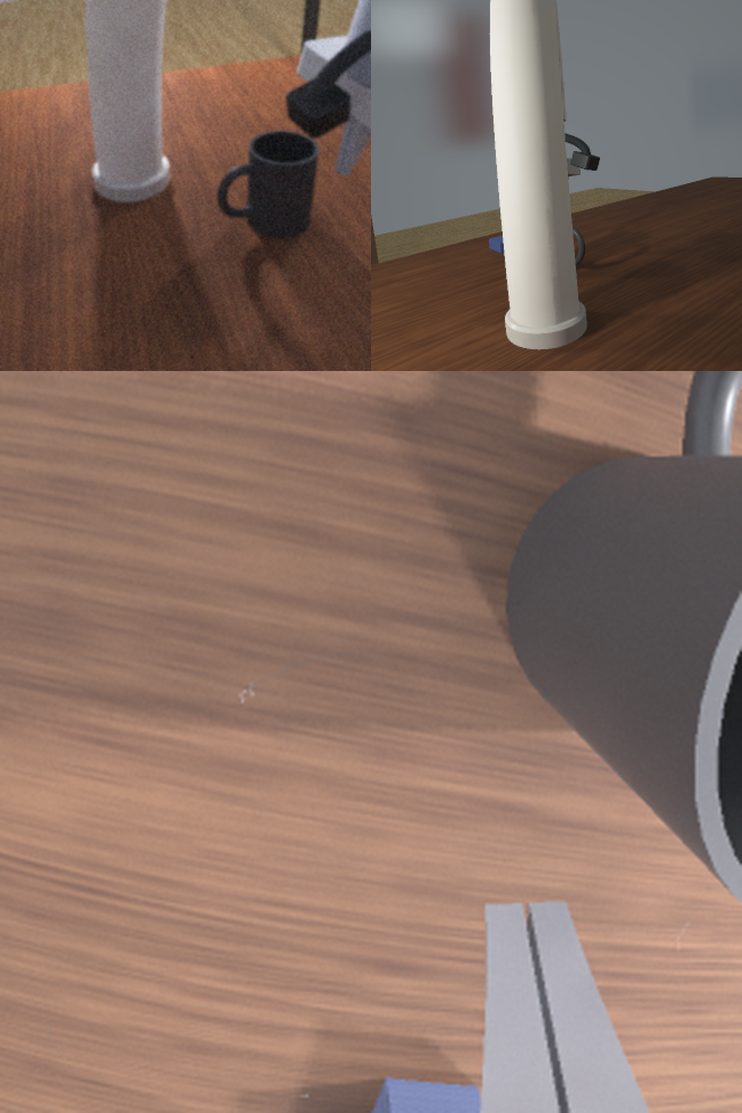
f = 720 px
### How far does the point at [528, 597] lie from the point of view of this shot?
137 mm

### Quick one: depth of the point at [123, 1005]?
186 mm

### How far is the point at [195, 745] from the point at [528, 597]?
80 mm

